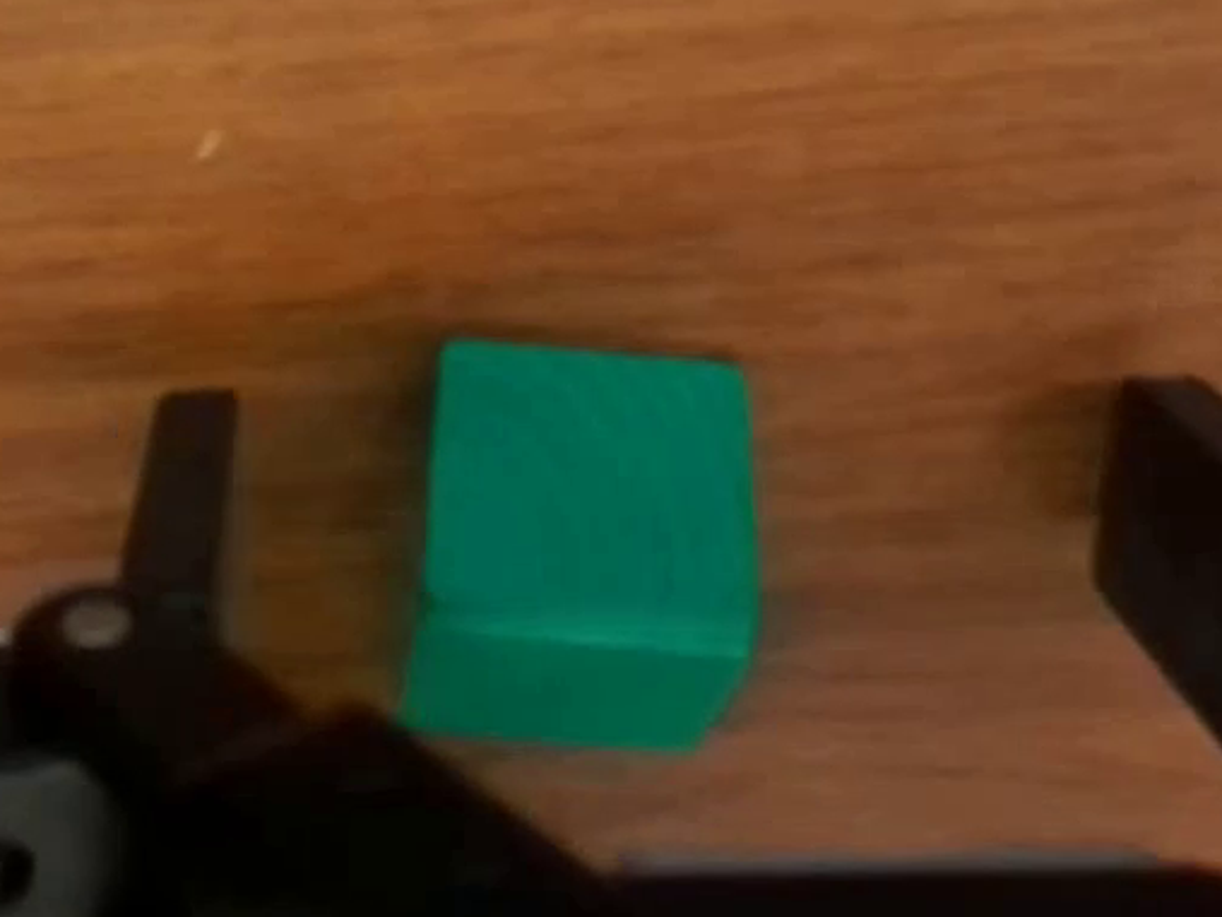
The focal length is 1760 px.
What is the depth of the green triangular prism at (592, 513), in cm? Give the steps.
Real size ≈ 3.5 cm
Opposite edges: (572, 746), (606, 353)
Apparent size = sqrt((606 - 572)^2 + (746 - 353)^2) = 394 px
Distance from the camera = focal length * real size / apparent size = 1760 * 3.5 / 394 = 15.6 cm
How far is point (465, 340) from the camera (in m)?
0.160
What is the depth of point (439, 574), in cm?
14.6
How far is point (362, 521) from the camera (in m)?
0.167
